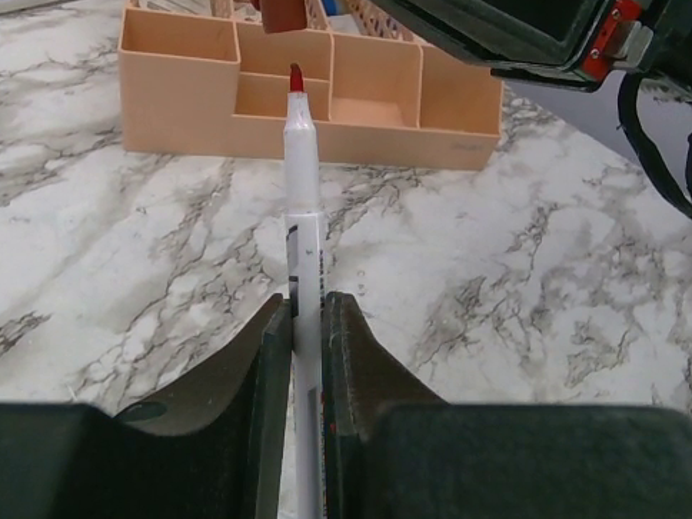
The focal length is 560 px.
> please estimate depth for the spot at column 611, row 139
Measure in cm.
64 centimetres.
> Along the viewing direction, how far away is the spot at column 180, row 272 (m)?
0.38 metres.
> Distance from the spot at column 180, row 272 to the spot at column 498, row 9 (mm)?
291 millimetres.
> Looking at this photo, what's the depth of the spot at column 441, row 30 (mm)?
158 millimetres.
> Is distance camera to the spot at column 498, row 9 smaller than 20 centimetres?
Yes.
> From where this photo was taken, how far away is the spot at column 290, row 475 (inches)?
12 inches.
